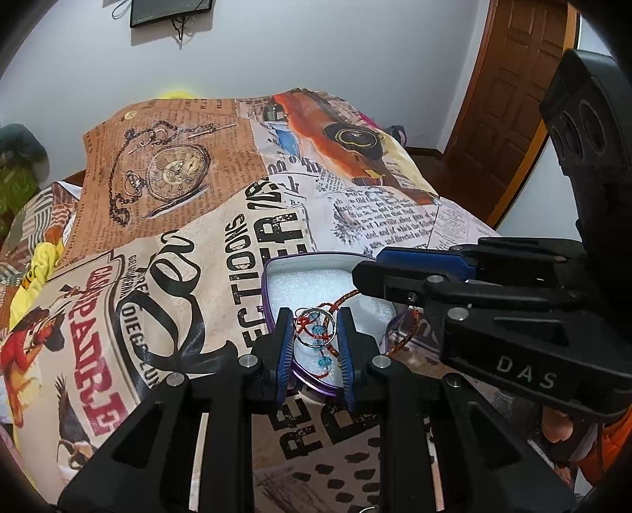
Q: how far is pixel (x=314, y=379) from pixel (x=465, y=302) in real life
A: Looks like 8.3 centimeters.
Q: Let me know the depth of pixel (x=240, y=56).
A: Around 86.1 centimeters.
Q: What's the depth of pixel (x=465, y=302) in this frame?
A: It's 6.9 centimeters away.
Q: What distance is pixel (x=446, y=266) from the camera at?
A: Maybe 11.4 centimeters.
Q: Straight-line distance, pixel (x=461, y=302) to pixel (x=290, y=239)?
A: Straight line: 15.7 centimeters.
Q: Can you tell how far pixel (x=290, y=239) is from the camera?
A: 20.8 centimeters, roughly.
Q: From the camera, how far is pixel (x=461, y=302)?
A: Its depth is about 7.1 centimeters.
